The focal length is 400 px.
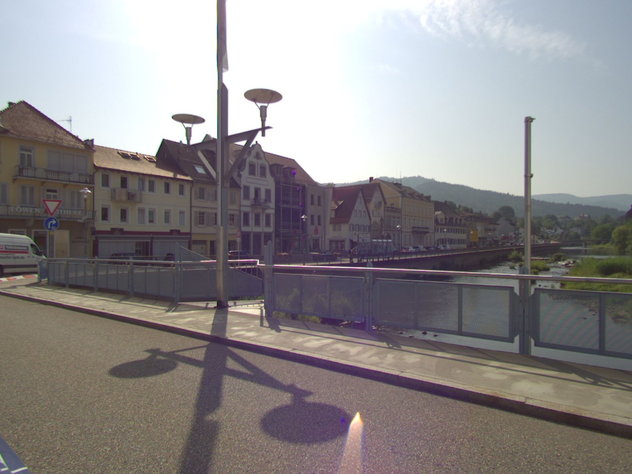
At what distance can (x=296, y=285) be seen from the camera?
24.5 feet

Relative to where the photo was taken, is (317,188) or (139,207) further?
(317,188)

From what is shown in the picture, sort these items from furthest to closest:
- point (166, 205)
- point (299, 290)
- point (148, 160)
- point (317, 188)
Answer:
1. point (317, 188)
2. point (148, 160)
3. point (166, 205)
4. point (299, 290)

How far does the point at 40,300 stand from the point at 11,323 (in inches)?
124

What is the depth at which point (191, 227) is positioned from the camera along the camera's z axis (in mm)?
45669

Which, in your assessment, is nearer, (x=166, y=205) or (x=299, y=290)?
(x=299, y=290)

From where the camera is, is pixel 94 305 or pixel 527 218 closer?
pixel 527 218

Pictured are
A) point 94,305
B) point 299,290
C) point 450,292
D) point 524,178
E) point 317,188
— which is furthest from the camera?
point 317,188

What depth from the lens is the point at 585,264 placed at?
69.5 meters

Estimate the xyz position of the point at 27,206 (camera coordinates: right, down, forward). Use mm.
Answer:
(-23678, -2394, 32153)

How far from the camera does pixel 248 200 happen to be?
53568mm

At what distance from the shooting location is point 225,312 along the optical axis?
24702mm

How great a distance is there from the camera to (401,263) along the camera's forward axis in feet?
176

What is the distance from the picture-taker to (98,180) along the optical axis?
1457 inches

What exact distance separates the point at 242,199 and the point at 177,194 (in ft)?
33.3

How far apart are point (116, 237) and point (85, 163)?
7128 mm

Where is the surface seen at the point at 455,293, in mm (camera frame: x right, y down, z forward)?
(1958, 769, 5709)

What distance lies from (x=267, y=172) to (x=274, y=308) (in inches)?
1345

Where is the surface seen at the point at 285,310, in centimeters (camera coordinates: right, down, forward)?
(-208, 473, 2639)

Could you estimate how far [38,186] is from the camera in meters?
32.9

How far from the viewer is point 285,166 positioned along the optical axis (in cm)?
6773

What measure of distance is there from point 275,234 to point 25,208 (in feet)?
109

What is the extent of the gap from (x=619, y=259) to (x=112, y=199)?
2821 inches
